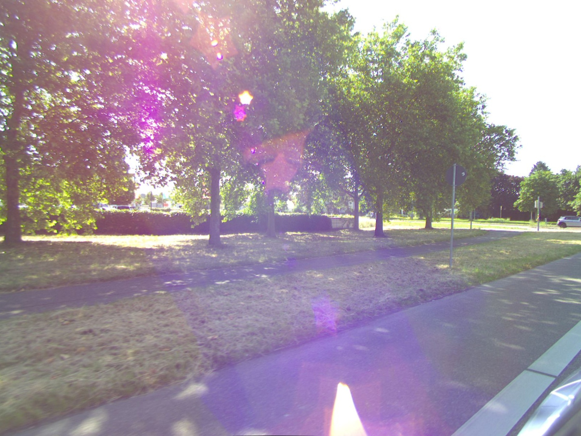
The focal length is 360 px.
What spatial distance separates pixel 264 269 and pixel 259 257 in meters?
2.39

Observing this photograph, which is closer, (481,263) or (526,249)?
(481,263)

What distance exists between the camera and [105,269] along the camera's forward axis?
916 cm

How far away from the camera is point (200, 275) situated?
9.25 metres

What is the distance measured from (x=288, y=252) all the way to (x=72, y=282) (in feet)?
27.7

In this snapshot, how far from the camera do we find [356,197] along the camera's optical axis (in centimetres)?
3664

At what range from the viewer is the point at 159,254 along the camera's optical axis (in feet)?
44.8

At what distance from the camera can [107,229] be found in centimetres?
2621

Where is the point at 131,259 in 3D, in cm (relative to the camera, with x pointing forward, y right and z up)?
(1121, -505, -128)

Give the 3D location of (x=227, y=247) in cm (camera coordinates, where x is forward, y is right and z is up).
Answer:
(1667, -296, -133)

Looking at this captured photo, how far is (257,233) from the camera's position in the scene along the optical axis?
29197mm

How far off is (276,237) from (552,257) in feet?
52.7

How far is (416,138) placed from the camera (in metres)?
20.1

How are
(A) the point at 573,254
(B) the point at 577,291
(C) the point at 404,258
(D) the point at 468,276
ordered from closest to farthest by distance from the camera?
(B) the point at 577,291 → (D) the point at 468,276 → (C) the point at 404,258 → (A) the point at 573,254

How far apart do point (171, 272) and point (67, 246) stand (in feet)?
26.9

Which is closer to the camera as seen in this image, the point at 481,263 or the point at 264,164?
the point at 481,263

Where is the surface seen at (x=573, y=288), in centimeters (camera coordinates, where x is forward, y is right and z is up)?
(791, 594, -143)

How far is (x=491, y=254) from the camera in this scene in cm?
1390

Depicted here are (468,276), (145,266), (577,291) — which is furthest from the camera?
(145,266)

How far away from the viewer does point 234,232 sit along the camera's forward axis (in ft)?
99.6

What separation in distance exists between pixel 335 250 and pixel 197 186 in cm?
1368

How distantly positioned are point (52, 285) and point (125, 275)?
1.55 meters

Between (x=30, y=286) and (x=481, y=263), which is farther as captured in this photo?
(x=481, y=263)
